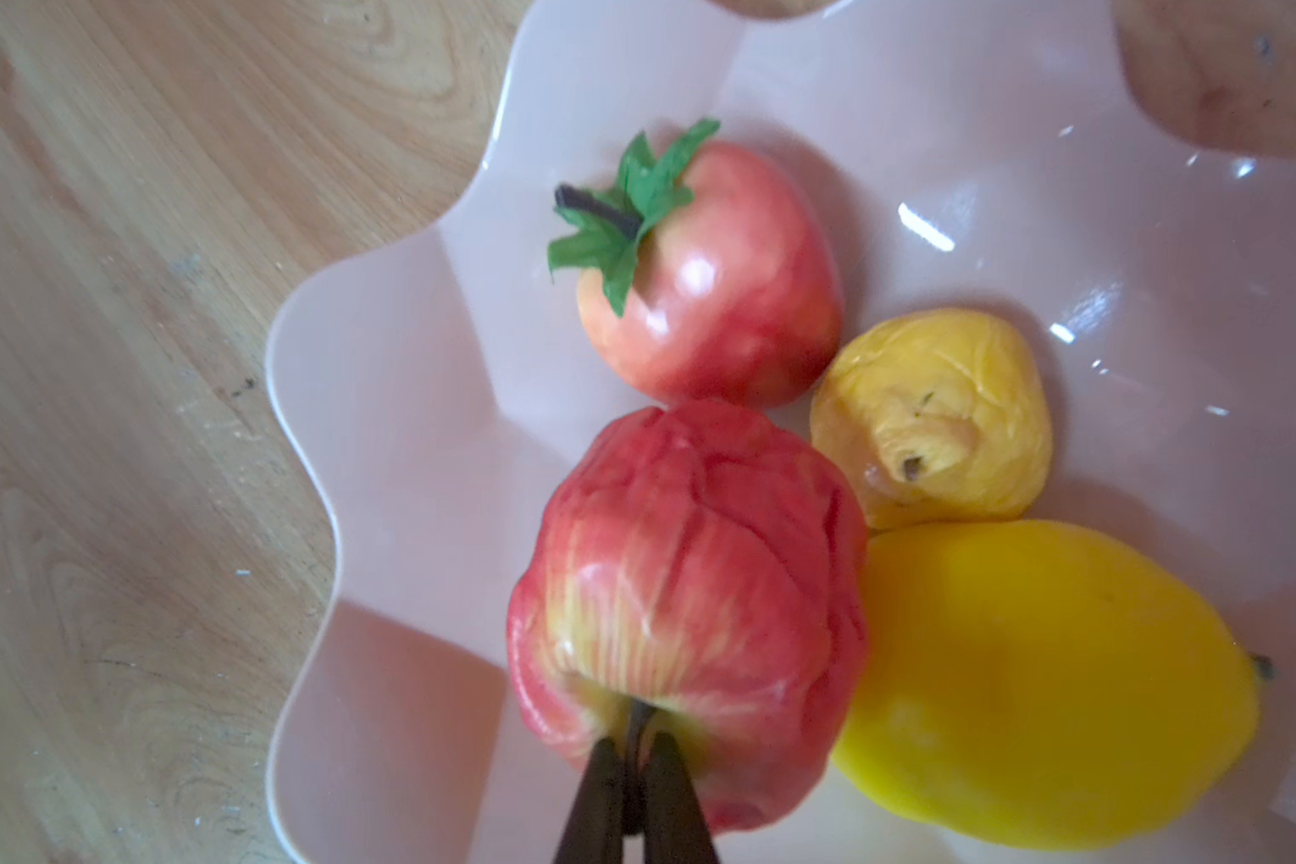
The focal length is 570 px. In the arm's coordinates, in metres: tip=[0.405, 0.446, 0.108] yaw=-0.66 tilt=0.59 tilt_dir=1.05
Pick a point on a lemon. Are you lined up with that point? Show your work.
Lemon: at (1044, 687)
Spot straight below the gripper: (639, 768)
Offset right in the image ≈ 0.076 m
Offset up in the image ≈ 0.010 m
Image right, in the arm's axes = (cos(yaw), sin(yaw)) = (cos(-0.66), sin(-0.66)) = (0.790, -0.613)
Image up, in the arm's axes = (-sin(yaw), cos(yaw)) = (0.613, 0.790)
Move = offset right × image right + offset up × image up = 0.076 × (0.790, -0.613) + 0.010 × (0.613, 0.790) = (0.066, -0.039) m
Target = tip + move = (0.405, 0.446) + (0.066, -0.039) = (0.471, 0.407) m
Length of the move = √(0.066² + (-0.039)²) = 0.077 m
Lined up (within 0.02 m)? 0.077 ≥ 0.02, so no
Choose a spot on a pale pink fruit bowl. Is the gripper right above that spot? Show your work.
Pale pink fruit bowl: at (384, 407)
Spot straight below the gripper: (639, 768)
Offset right in the image ≈ -0.068 m
Offset up in the image ≈ 0.063 m
Image right, in the arm's axes = (cos(yaw), sin(yaw)) = (cos(-0.66), sin(-0.66)) = (0.790, -0.613)
Image up, in the arm's axes = (-sin(yaw), cos(yaw)) = (0.613, 0.790)
Move = offset right × image right + offset up × image up = -0.068 × (0.790, -0.613) + 0.063 × (0.613, 0.790) = (-0.015, 0.091) m
Target = tip + move = (0.405, 0.446) + (-0.015, 0.091) = (0.390, 0.537) m
Length of the move = √((-0.015)² + 0.091²) = 0.092 m
Lined up (within 0.02 m)? 0.092 ≥ 0.02, so no
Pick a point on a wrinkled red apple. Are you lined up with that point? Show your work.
Wrinkled red apple: at (684, 606)
Spot straight below the gripper: (639, 768)
Offset right in the image ≈ 0.008 m
Offset up in the image ≈ 0.028 m
Image right, in the arm's axes = (cos(yaw), sin(yaw)) = (cos(-0.66), sin(-0.66)) = (0.790, -0.613)
Image up, in the arm's axes = (-sin(yaw), cos(yaw)) = (0.613, 0.790)
Move = offset right × image right + offset up × image up = 0.008 × (0.790, -0.613) + 0.028 × (0.613, 0.790) = (0.023, 0.017) m
Target = tip + move = (0.405, 0.446) + (0.023, 0.017) = (0.428, 0.463) m
Length of the move = √(0.023² + 0.017²) = 0.029 m
Lined up (within 0.02 m)? 0.029 ≥ 0.02, so no
